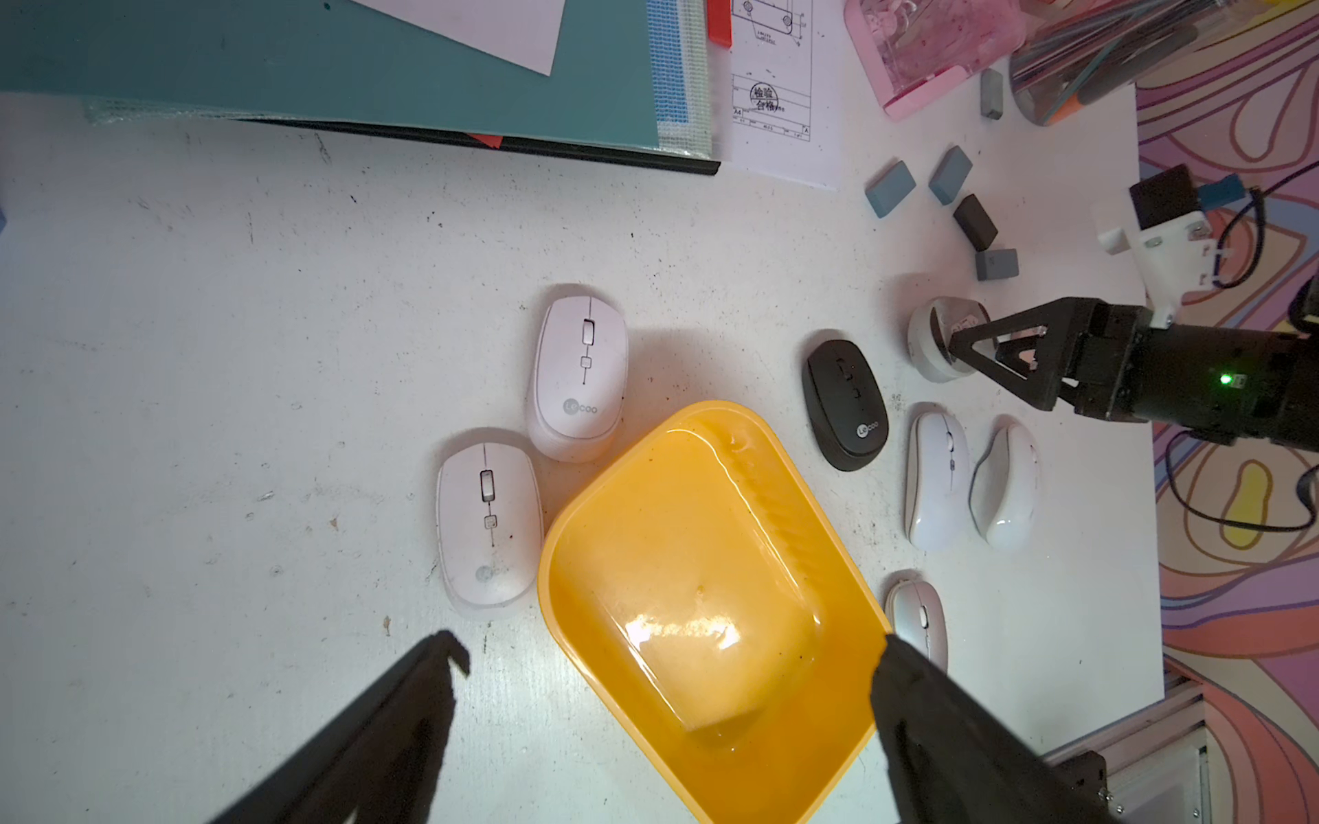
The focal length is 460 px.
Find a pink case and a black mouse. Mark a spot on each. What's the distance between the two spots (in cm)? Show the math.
Pink case: pixel (922, 44), depth ≈ 39.9 cm
Black mouse: pixel (845, 402), depth ≈ 35.4 cm
Gap across the image ≈ 30.3 cm
Depth gap = 39.9 − 35.4 = 4.5 cm
Distance = √(gap across the image² + depth gap²) = √(30.3² + 4.5²) = 30.6 cm
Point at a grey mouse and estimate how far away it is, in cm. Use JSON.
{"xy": [914, 608], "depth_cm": 38.7}
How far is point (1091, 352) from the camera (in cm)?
28.8
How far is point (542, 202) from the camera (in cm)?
30.2
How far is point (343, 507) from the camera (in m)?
0.263
